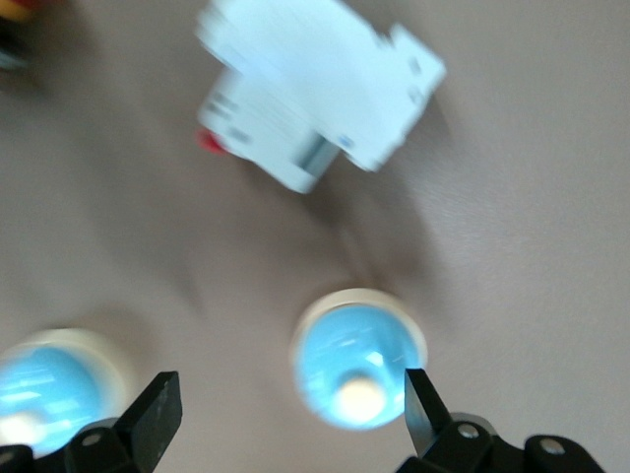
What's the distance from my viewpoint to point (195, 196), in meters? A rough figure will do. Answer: Approximately 0.18 meters.
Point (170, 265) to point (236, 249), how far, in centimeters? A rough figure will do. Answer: Approximately 4 centimeters.
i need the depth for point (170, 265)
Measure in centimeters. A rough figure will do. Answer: Approximately 19 centimeters.
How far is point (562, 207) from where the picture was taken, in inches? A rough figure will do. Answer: Approximately 7 inches.
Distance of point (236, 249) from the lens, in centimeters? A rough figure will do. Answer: Approximately 19 centimeters.
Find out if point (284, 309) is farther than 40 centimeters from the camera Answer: No.
